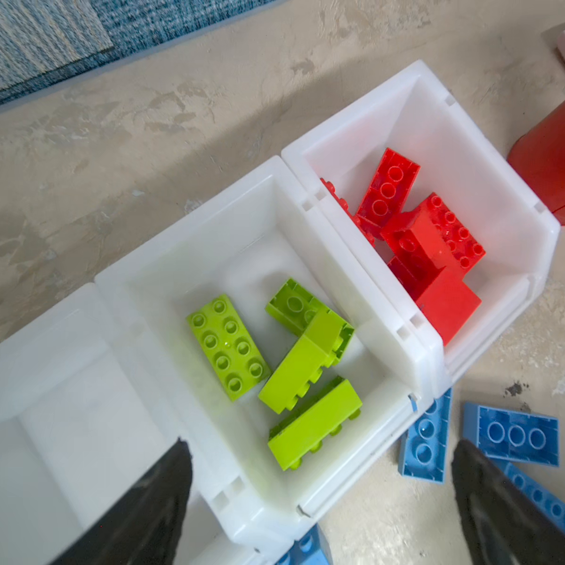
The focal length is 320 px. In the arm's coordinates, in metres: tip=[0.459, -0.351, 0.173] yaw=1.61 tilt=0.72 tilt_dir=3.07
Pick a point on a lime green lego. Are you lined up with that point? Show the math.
Lime green lego: at (318, 418)
Spot straight below the gripper: (300, 400)
Error right in the image ≈ 0.011 m
Error up in the image ≈ -0.008 m
Image right, in the arm's axes = (cos(yaw), sin(yaw)) = (cos(1.61), sin(1.61)) = (-0.039, 0.999)
Image up, in the arm's axes = (-sin(yaw), cos(yaw)) = (-0.999, -0.039)
Move = error right · image right + error up · image up = 0.011 · (-0.039, 0.999) + (-0.008) · (-0.999, -0.039) = (0.008, 0.011) m
New position = tip + move = (0.459, -0.351) + (0.008, 0.011) = (0.467, -0.340) m
Length of the move = √(0.008² + 0.011²) = 0.014 m
Lined up (within 0.02 m)? 0.014 < 0.02, so yes
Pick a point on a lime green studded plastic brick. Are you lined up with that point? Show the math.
Lime green studded plastic brick: at (218, 328)
Spot straight below the gripper: (300, 400)
Error right in the image ≈ -0.057 m
Error up in the image ≈ 0.046 m
Image right, in the arm's axes = (cos(yaw), sin(yaw)) = (cos(1.61), sin(1.61)) = (-0.039, 0.999)
Image up, in the arm's axes = (-sin(yaw), cos(yaw)) = (-0.999, -0.039)
Move = error right · image right + error up · image up = -0.057 · (-0.039, 0.999) + 0.046 · (-0.999, -0.039) = (-0.044, -0.059) m
New position = tip + move = (0.459, -0.351) + (-0.044, -0.059) = (0.415, -0.410) m
Length of the move = √((-0.044)² + (-0.059)²) = 0.074 m
Lined up (within 0.02 m)? 0.074 ≥ 0.02, so no
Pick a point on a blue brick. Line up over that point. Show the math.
Blue brick: at (513, 436)
Spot straight below the gripper: (300, 400)
Error right in the image ≈ 0.160 m
Error up in the image ≈ -0.028 m
Image right, in the arm's axes = (cos(yaw), sin(yaw)) = (cos(1.61), sin(1.61)) = (-0.039, 0.999)
Image up, in the arm's axes = (-sin(yaw), cos(yaw)) = (-0.999, -0.039)
Move = error right · image right + error up · image up = 0.160 · (-0.039, 0.999) + (-0.028) · (-0.999, -0.039) = (0.022, 0.161) m
New position = tip + move = (0.459, -0.351) + (0.022, 0.161) = (0.481, -0.190) m
Length of the move = √(0.022² + 0.161²) = 0.162 m
Lined up to begin with (within 0.02 m)? 0.162 ≥ 0.02, so no
